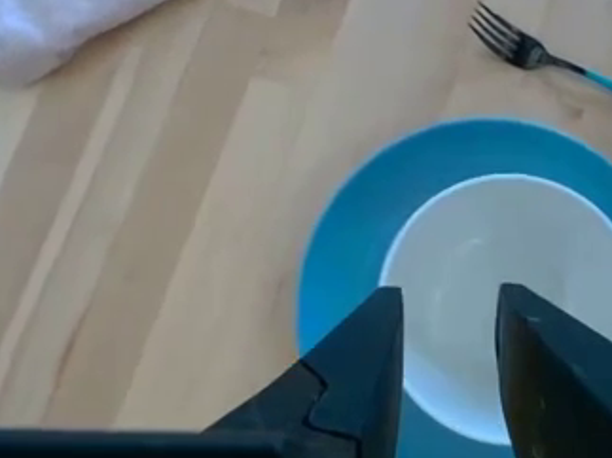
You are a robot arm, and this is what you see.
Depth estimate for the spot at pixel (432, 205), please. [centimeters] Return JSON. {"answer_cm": 35.4}
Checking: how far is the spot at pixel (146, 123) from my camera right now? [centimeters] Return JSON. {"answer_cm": 45.9}
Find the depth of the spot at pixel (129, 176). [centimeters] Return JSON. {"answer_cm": 45.5}
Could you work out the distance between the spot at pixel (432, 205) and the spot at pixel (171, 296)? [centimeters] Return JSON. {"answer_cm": 19.7}
